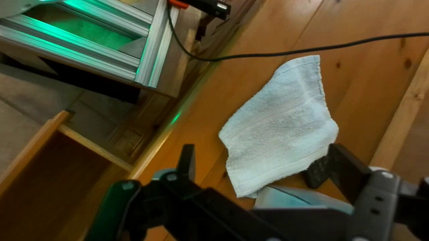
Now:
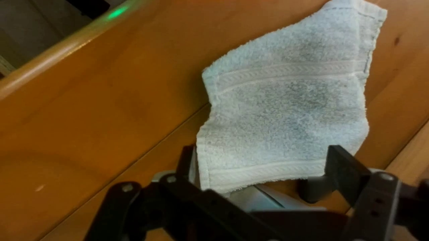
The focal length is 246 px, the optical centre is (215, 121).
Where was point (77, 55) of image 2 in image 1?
[162, 146]
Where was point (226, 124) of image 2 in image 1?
[239, 155]
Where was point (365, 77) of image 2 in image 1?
[323, 96]
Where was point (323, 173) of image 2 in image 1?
[307, 166]
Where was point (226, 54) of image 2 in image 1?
[227, 121]
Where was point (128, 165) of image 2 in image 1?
hidden
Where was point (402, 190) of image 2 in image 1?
on the gripper
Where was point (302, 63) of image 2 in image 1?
[271, 109]
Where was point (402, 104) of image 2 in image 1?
[367, 100]
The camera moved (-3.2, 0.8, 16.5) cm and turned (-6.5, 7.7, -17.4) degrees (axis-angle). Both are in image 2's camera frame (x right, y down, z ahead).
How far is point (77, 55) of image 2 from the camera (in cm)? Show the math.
Match in image 1: (162, 146)
Lens distortion: small
Without the rotation = (162, 146) rotated by (6.5, -7.7, 17.4) degrees = (126, 96)
Shift in x = 126 − 77 = 49 px
Pixels from centre = 126 − 215 = -89 px
Depth = (focal length × move right − pixels from centre × move ahead) / shift = (246 × (-3.2) − (-89) × 16.5) / 49 = (-787.2 − (-1468.5)) / 49 = 681.3 / 49 = 13.9 cm
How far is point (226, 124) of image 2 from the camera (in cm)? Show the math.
Match in image 1: (239, 155)
Lens distortion: small
Without the rotation = (239, 155) rotated by (6.5, -7.7, 17.4) degrees = (199, 128)
Shift in x = 199 − 226 = -27 px
Pixels from centre = 199 − 215 = -16 px
Depth = (focal length × move right − pixels from centre × move ahead) / shift = (246 × (-3.2) − (-16) × 16.5) / (-27) = (-787.2 − (-264)) / (-27) = -523.2 / (-27) = 19.4 cm
